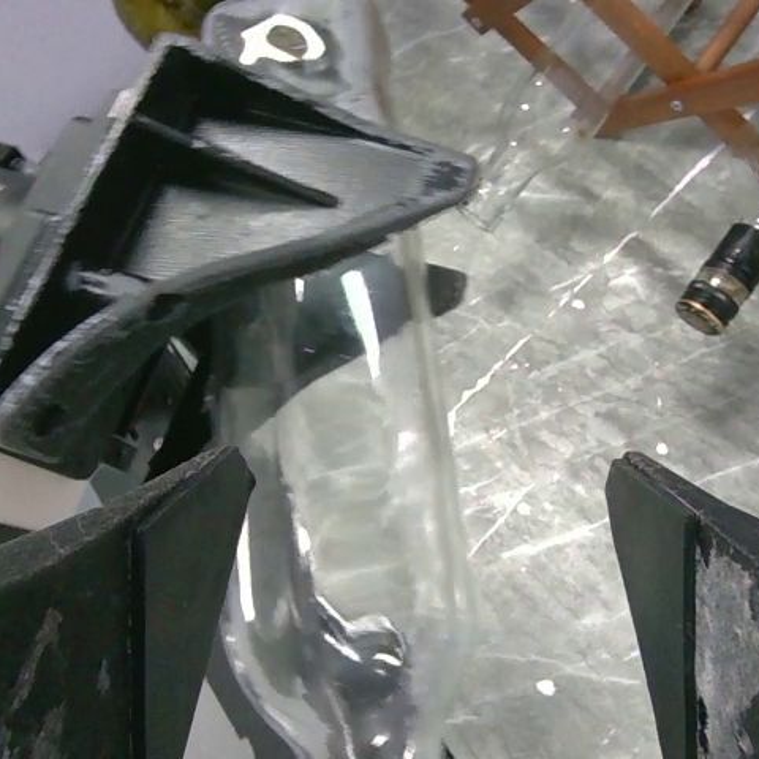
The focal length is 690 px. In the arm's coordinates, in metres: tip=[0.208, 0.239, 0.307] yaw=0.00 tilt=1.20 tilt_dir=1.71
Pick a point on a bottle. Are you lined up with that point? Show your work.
Bottle: pixel (546, 122)
Spot straight below the gripper: (613, 546)
Offset right in the image ≈ -0.017 m
Offset up in the image ≈ 0.268 m
Image right, in the arm's axes = (cos(yaw), sin(yaw)) = (cos(0.00), sin(0.00)) = (1.000, 0.000)
Image up, in the arm's axes = (-sin(yaw), cos(yaw)) = (0.000, 1.000)
Move = offset right × image right + offset up × image up = -0.017 × (1.000, 0.000) + 0.268 × (0.000, 1.000) = (-0.017, 0.268) m
Goal = tip + move = (0.208, 0.239) + (-0.017, 0.268) = (0.191, 0.507) m
Length of the move = √((-0.017)² + 0.268²) = 0.269 m
Lined up (within 0.02 m)? 0.269 ≥ 0.02, so no
